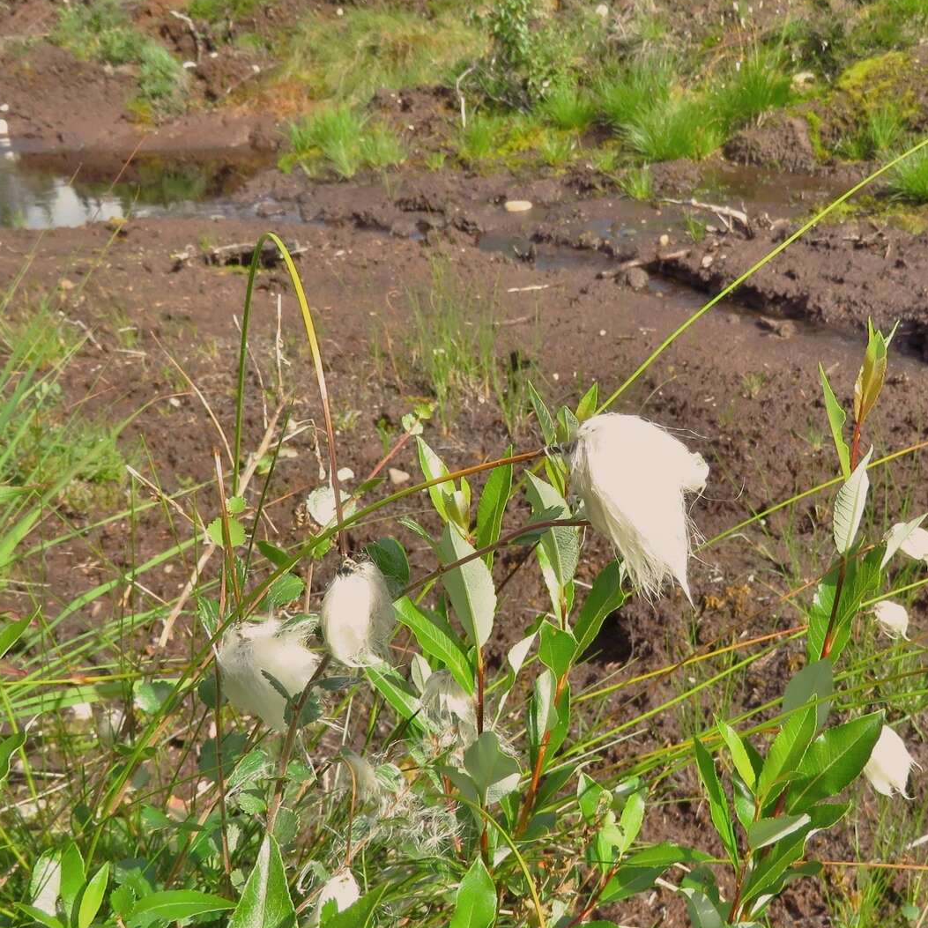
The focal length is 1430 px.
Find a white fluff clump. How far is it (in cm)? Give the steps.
Location: (637, 494)
Endpoints: (609, 413), (685, 596)
Span in pixels = sqrt((685 - 609)**2 + (596 - 413)**2) = 198 px
Actual span ~ 4.3 cm
Depth = focal length * actual span / span in pixels = 1430 * 4.3 / 198 = 31.1 cm
